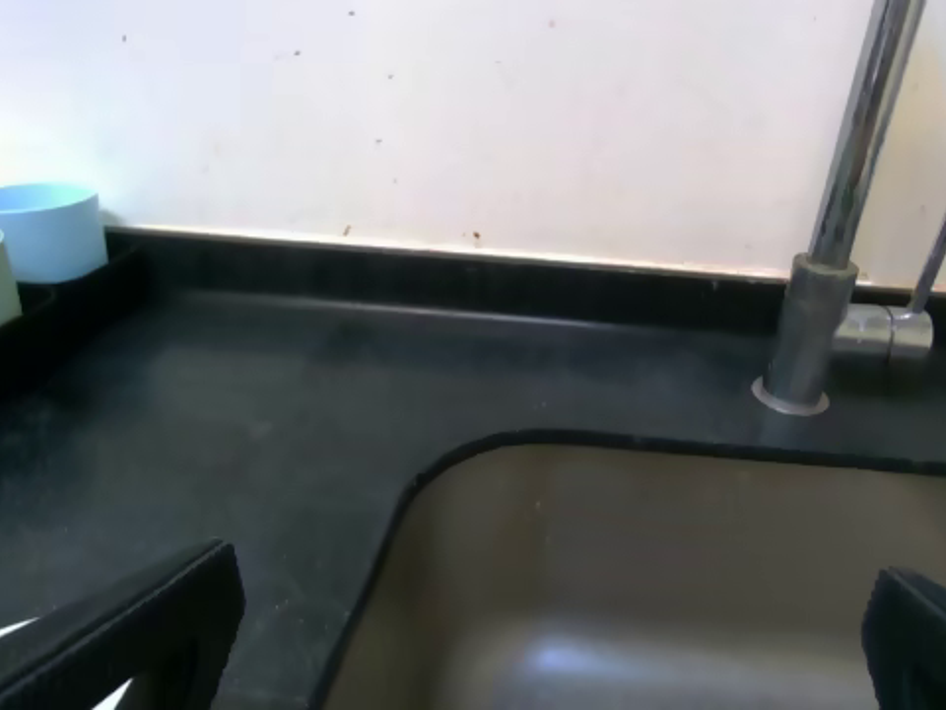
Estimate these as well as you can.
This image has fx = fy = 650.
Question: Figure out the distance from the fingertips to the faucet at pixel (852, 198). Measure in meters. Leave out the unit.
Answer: 0.330

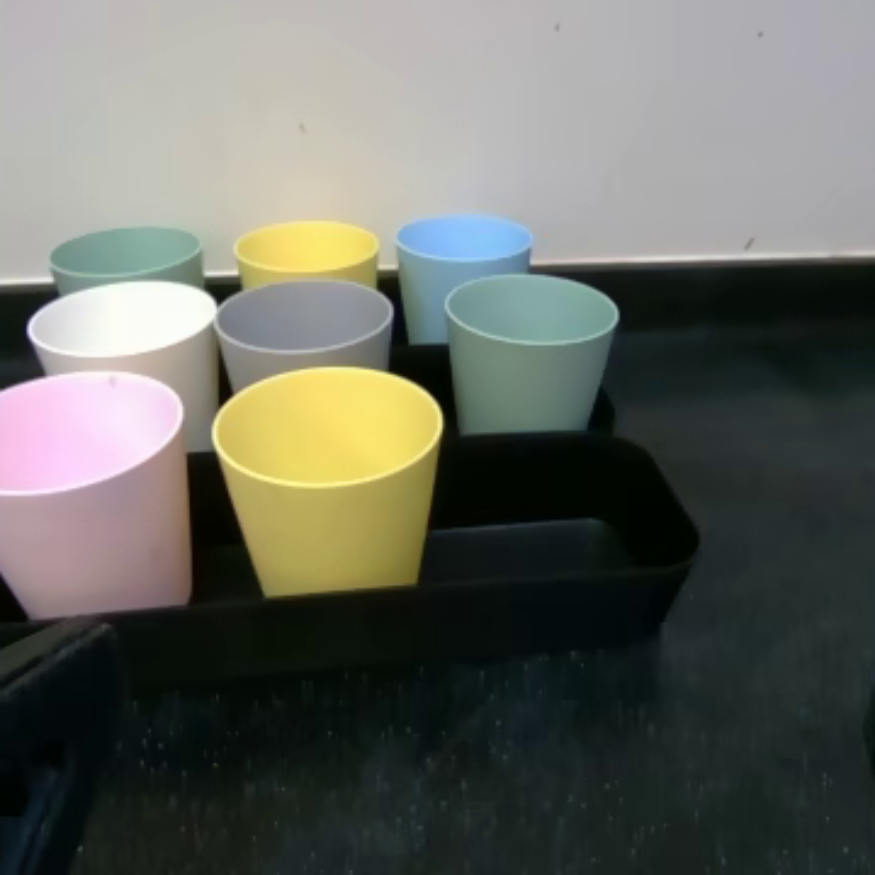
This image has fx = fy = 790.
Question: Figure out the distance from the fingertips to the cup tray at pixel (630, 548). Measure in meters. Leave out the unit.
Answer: 0.254

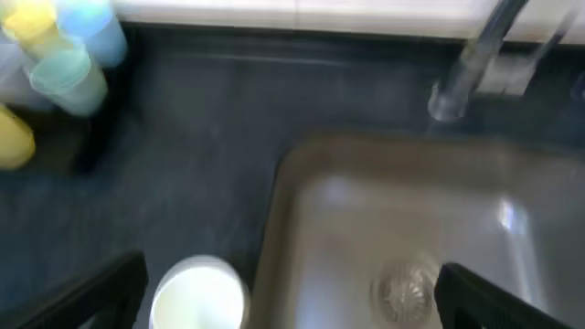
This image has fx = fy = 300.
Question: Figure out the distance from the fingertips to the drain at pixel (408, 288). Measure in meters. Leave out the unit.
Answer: 0.289

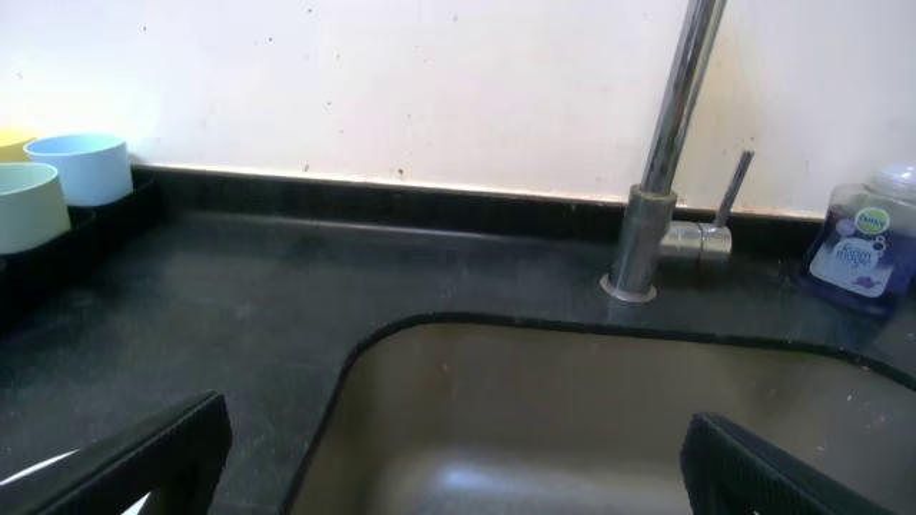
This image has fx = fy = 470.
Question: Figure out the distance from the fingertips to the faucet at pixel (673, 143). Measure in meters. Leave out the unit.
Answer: 0.330

